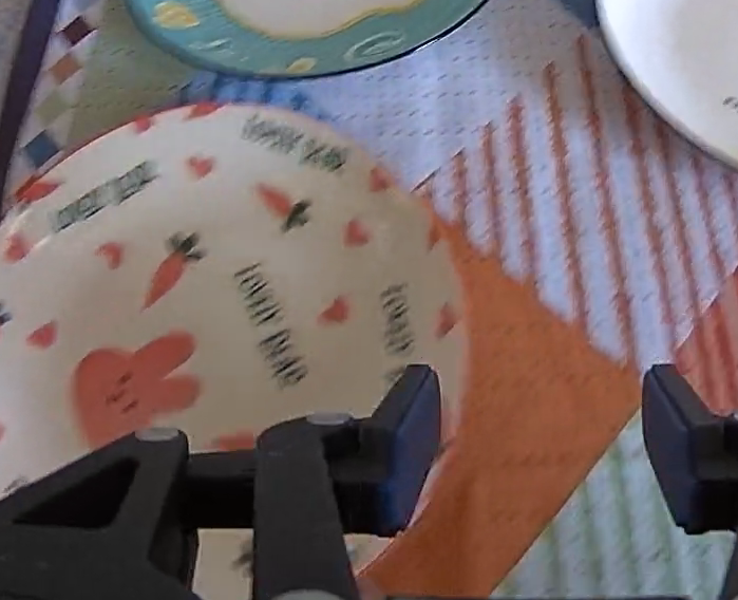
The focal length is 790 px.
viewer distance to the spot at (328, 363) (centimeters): 29.3
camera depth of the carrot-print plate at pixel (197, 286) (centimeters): 30.9
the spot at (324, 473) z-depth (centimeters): 9.2
